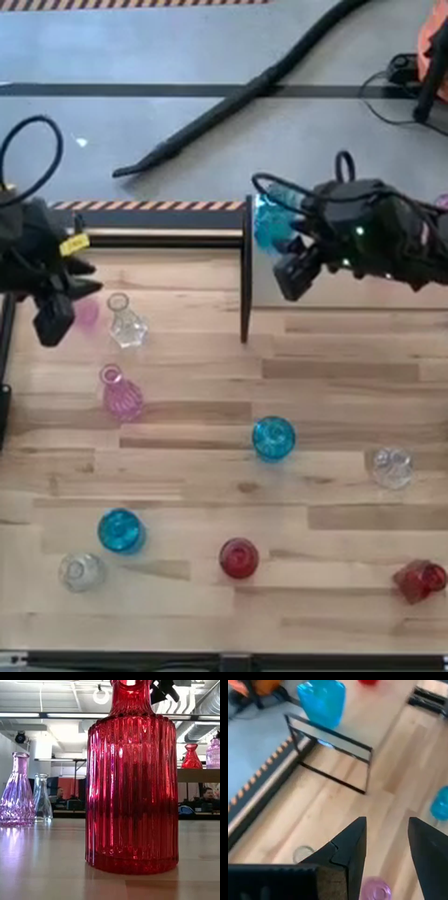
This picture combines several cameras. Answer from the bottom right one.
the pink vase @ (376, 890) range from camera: 16.3 in.
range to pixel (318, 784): 21.8 in.
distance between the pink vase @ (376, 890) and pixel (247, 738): 67.6 in.
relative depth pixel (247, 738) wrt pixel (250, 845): 50.9 in.
